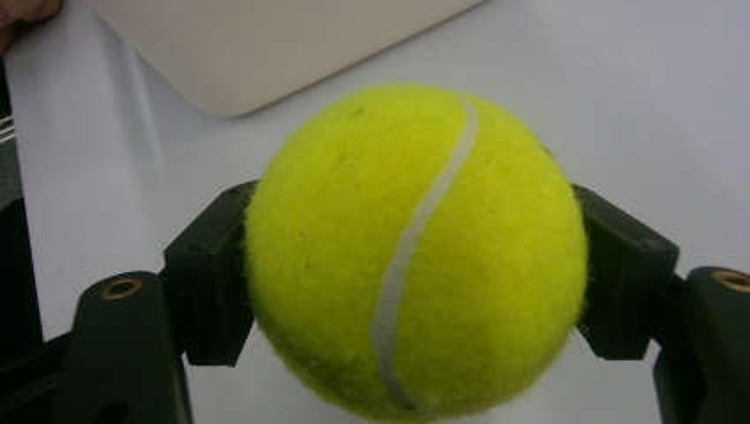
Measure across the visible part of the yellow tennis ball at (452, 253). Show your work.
Actual size ~ 6.4 cm
Endpoints: (244, 253), (586, 253)
Apparent size = 586 - 244 = 342 px
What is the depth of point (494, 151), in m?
0.07
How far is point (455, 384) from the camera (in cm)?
6.3
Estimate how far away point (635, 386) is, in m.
0.18
